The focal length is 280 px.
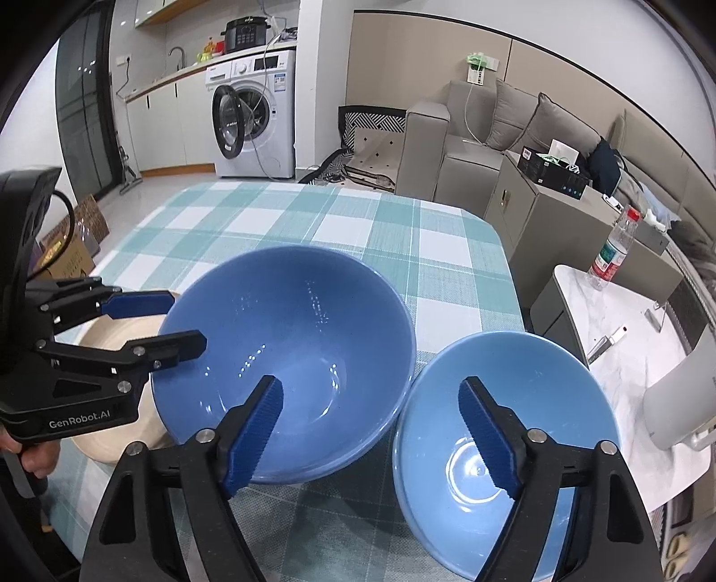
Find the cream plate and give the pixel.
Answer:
(112,340)

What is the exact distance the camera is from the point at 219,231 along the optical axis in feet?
1.239

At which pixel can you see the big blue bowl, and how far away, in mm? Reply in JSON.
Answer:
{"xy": [291, 354], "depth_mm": 224}

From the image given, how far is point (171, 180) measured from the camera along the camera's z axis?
1.619m

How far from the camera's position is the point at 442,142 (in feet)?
3.273

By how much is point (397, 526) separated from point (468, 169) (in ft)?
4.123

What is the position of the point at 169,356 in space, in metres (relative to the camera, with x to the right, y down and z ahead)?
(-0.111, 0.025, 0.120)

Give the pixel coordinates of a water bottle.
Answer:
(611,251)

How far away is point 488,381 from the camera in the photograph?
0.190m

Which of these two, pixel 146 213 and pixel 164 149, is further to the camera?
pixel 164 149

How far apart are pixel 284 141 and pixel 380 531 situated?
1718 mm

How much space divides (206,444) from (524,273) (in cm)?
81.6

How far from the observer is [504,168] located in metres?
0.812

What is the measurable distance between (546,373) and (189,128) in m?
2.340

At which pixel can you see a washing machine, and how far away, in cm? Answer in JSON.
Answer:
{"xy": [251, 112], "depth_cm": 114.3}

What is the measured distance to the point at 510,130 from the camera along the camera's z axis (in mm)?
1165

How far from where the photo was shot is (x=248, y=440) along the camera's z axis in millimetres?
75

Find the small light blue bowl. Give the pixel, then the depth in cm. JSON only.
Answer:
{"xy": [436, 455], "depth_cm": 17.0}

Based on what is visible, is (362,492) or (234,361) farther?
(234,361)

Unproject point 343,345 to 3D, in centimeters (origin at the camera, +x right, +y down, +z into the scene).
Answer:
(-2.1, 2.8, 21.6)

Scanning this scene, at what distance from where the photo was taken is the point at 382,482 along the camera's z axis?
0.182 metres

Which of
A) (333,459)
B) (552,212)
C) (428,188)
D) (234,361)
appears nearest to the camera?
(333,459)
